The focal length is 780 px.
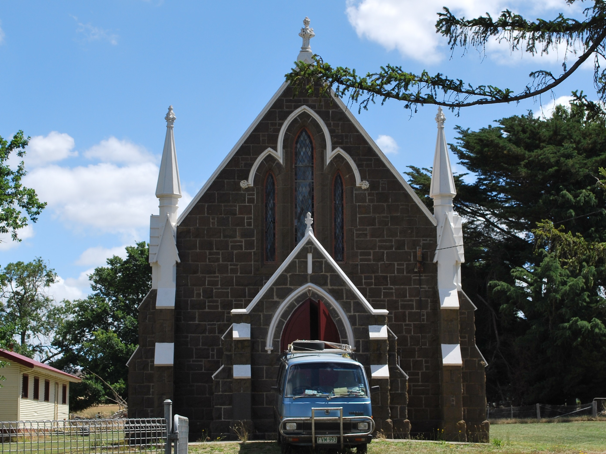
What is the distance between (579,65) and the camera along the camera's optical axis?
11.7 metres

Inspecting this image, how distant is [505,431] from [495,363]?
13.2m

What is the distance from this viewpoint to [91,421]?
9947mm

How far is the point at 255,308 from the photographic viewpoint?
1846 cm

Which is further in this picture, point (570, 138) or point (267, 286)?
point (570, 138)

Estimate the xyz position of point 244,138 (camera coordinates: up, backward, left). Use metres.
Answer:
(2.45, -21.48, 1.63)

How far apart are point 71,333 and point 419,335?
123 feet

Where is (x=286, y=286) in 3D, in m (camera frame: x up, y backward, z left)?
(-1.41, -18.57, 0.38)

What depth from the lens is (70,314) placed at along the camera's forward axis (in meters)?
58.3

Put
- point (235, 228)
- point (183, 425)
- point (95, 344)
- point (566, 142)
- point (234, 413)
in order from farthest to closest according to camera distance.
point (95, 344) > point (566, 142) > point (235, 228) > point (234, 413) > point (183, 425)

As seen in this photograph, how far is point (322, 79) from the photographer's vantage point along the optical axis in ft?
39.1

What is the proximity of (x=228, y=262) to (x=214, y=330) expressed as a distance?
1829mm

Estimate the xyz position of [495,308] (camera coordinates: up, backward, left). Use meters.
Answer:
(-4.14, -39.24, -9.75)

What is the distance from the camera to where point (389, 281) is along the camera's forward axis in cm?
2073

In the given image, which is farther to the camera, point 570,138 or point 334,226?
point 570,138

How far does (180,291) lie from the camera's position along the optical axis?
20471mm

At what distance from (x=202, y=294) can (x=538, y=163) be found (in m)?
23.4

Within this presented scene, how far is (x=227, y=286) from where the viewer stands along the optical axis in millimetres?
20609

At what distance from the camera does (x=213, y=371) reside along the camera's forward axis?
66.0ft

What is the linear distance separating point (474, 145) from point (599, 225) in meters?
8.13

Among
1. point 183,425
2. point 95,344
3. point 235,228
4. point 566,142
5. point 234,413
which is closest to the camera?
point 183,425

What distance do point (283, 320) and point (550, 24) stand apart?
9.44 metres
